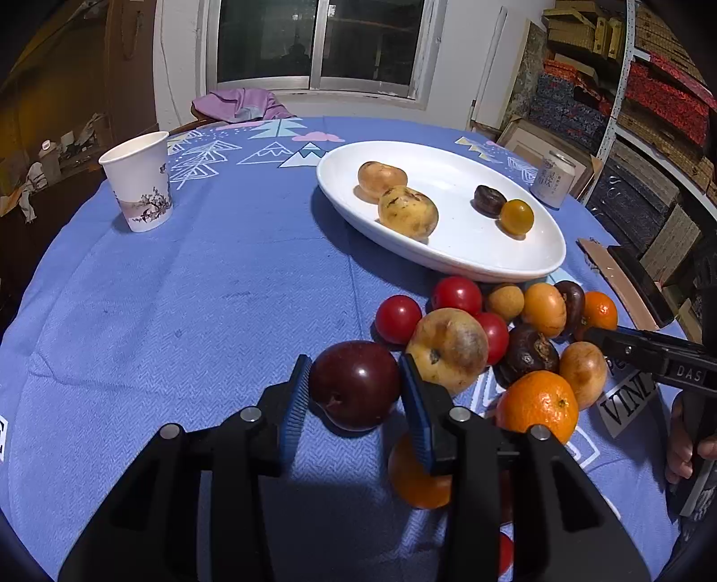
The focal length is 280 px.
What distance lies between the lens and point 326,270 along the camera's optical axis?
192 millimetres

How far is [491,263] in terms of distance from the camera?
209 millimetres

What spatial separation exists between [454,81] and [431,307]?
1.544 meters

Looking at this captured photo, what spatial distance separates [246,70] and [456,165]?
1356mm

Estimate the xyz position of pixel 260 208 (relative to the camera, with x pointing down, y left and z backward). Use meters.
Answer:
(-0.081, 0.088, -0.239)

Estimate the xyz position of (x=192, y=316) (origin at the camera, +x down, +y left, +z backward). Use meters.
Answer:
(0.013, 0.100, -0.150)

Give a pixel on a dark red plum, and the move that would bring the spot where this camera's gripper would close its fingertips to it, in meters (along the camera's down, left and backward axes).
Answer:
(354, 387), offset (0.001, 0.000, 0.028)

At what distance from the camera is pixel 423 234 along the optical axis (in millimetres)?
192

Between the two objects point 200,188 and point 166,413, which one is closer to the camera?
point 166,413

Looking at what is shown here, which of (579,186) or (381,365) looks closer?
(381,365)

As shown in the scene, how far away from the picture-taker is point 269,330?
0.152 meters

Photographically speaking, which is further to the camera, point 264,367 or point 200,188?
point 200,188

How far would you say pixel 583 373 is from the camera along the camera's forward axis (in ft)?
0.366

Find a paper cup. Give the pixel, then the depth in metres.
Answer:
[139, 184], 0.171 metres

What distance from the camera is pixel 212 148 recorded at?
360mm

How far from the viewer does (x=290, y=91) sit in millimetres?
1063

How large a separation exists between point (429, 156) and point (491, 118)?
1428 mm

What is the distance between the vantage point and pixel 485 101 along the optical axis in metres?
1.148

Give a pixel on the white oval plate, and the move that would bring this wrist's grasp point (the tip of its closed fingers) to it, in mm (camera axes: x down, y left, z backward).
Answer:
(448, 237), offset (-86, -82, -96)

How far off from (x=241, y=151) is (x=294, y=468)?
0.413 m
